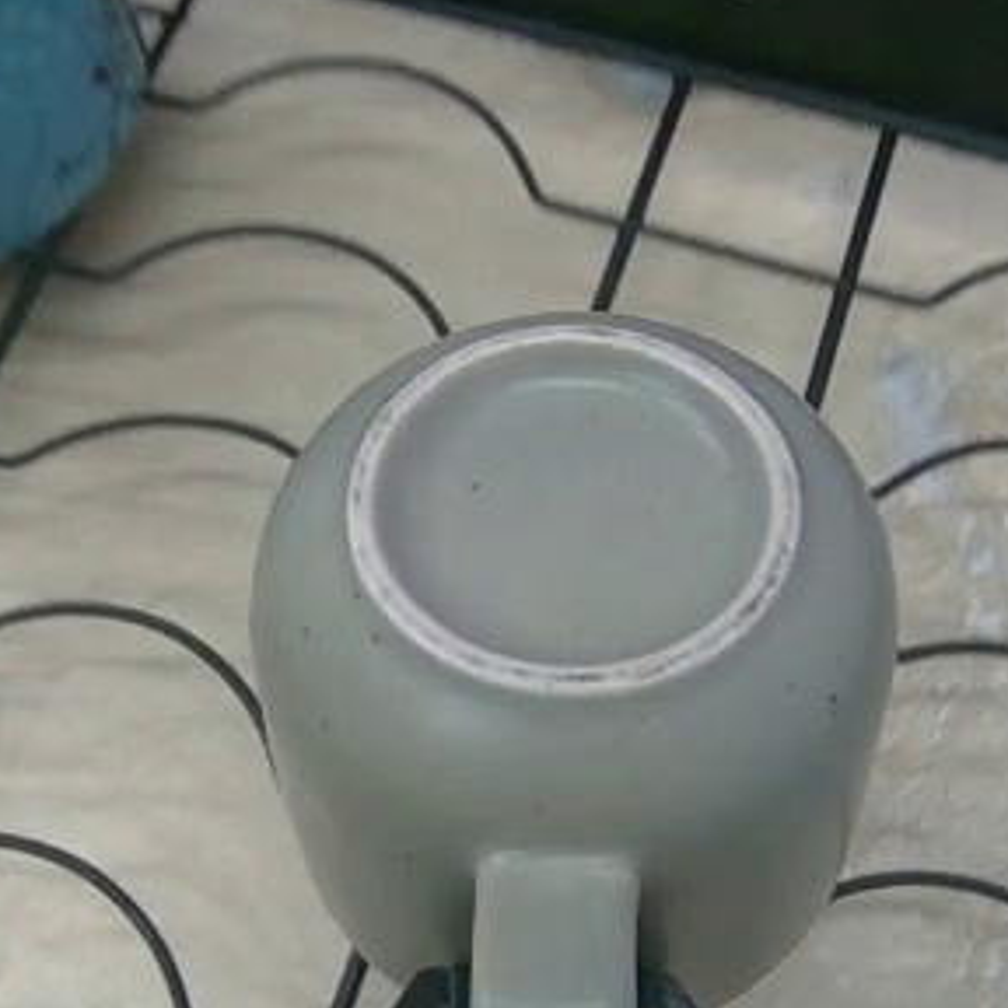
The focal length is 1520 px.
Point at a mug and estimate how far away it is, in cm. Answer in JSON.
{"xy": [572, 600], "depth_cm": 12.8}
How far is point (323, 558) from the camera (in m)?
0.131
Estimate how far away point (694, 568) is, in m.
0.129
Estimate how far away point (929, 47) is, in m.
0.237
